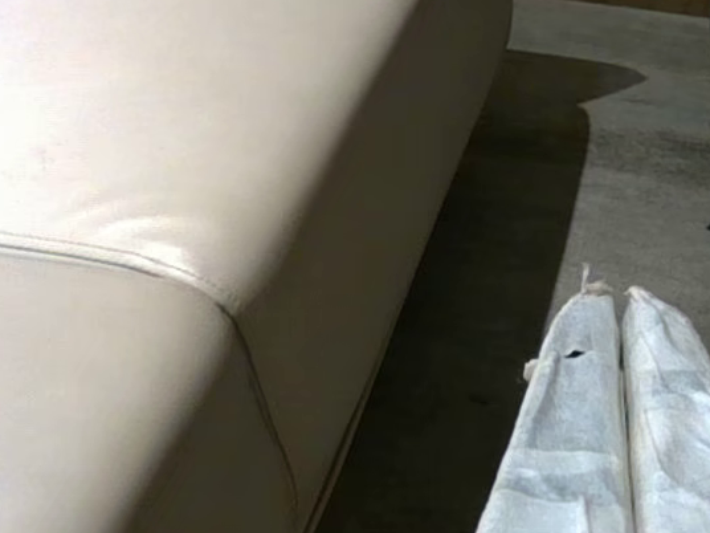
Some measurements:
Which is nearest the camera out of the surface at 90,43 and the surface at 208,301?
surface at 208,301
what is distance of the surface at 155,386 to the camera
(in mm) Leave out the unit.
433
Which sits further from the lens, the surface at 139,370 or the surface at 399,277?
surface at 399,277
Please compute the straight-line distance between the surface at 236,80 and the surface at 155,386. (in mm) Leave out the unit.
254
How far is the surface at 139,370 to the surface at 92,59, in mm? Leave out the unit.
290
The surface at 236,80 — depth, in mm? Leave out the unit.
612
